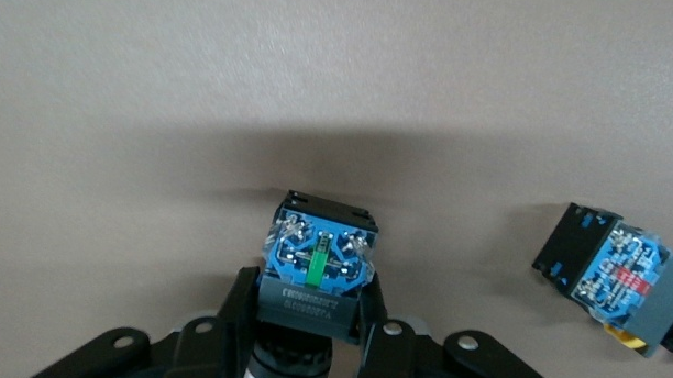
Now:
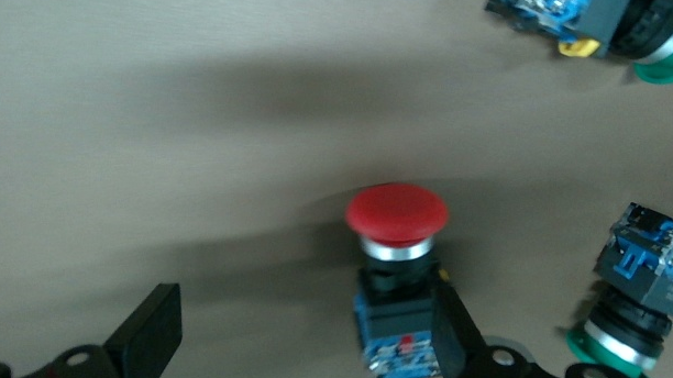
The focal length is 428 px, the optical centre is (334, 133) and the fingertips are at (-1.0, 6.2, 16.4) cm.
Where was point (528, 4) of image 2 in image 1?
[580, 296]
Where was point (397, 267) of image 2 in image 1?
out of view
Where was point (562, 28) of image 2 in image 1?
[610, 322]
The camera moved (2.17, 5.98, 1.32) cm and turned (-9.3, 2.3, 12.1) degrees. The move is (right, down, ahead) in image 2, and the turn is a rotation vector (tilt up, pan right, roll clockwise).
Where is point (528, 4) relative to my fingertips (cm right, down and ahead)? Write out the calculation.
Match in image 1: (580, 296)
Lens distortion: small
With the camera's turn undone = (580, 296) rotated by (9.3, -2.3, -12.1) degrees = (569, 169)
Parallax in y = 169 − 4 = 165 px
Pixels from centre = 169 − 133 = 36 px
Depth = (focal length × move down − pixels from centre × move ahead) / parallax = (428 × 5.98 − 36 × 1.32) / 165 = (2559.44 − 47.52) / 165 = 2511.92 / 165 = 15.2 cm
Right of the camera = (x − centre x) × depth / focal length = (528 − 334) × 15.2 / 428 = 6.9 cm
Down from the camera = (y − centre y) × depth / focal length = (4 − 133) × 15.2 / 428 = -4.6 cm
From the fingertips = (right, down, depth) − fingertips = (6.9, -4.6, 15.2) − (-1.0, 6.2, 16.4) = (7.9, -10.8, -1.2) cm
Is that point where the fingertips would close? no
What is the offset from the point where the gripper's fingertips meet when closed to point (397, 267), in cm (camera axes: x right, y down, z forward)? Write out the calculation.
Match in image 1: out of view, so can't triangulate
Depth ≈ 16.6 cm
Right of the camera = (x − centre x) × depth / focal length = (397 − 334) × 16.6 / 428 = 2.4 cm
Down from the camera = (y − centre y) × depth / focal length = (267 − 133) × 16.6 / 428 = 5.2 cm
From the fingertips = (right, down, depth) − fingertips = (2.4, 5.2, 16.6) − (-1.0, 6.2, 16.4) = (3.4, -1.0, 0.2) cm
Is that point where the fingertips would close? maybe
